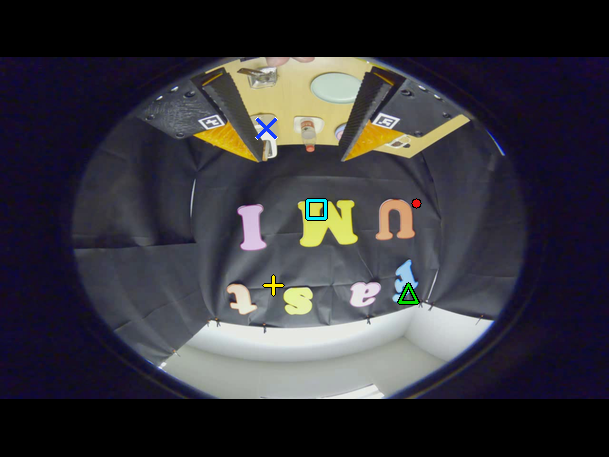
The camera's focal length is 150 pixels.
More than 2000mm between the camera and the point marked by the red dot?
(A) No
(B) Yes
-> A
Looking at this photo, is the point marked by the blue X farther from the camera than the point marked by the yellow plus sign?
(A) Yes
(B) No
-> B
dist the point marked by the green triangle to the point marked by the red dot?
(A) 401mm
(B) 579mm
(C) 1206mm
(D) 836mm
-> D
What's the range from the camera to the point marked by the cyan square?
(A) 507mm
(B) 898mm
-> B
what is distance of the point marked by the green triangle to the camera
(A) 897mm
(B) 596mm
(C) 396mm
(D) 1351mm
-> A
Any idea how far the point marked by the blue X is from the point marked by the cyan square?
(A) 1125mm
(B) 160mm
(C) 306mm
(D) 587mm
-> D
